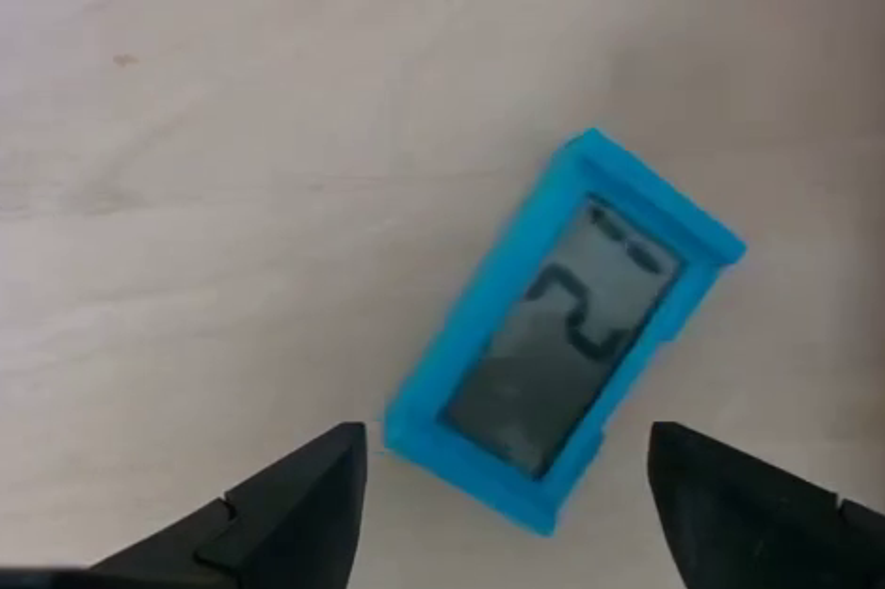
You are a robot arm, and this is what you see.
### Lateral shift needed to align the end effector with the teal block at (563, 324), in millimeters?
10 to the right

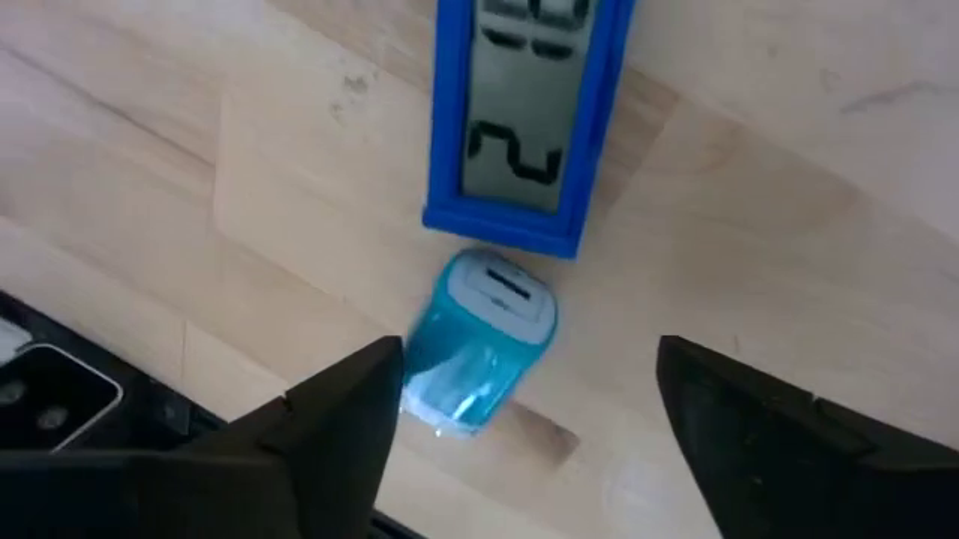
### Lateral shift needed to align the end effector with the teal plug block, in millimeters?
11 to the left

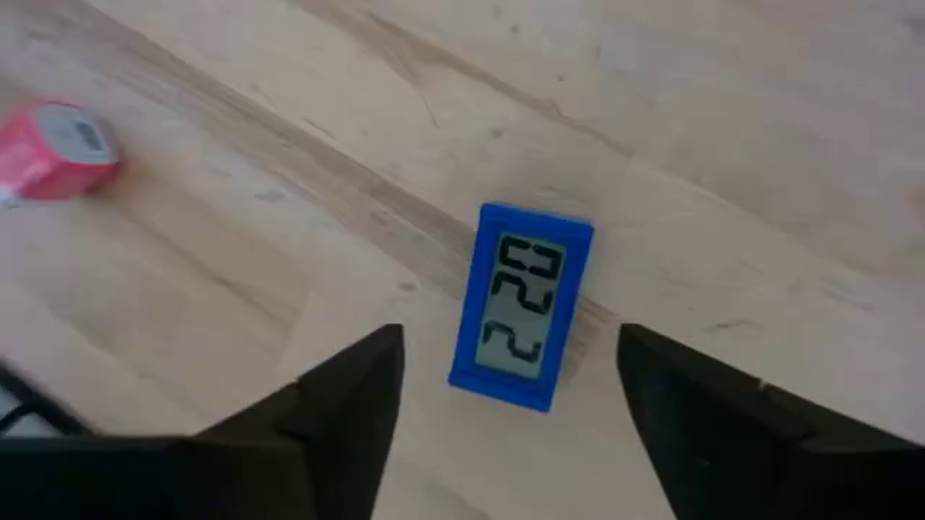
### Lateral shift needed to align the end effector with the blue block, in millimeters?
7 to the right

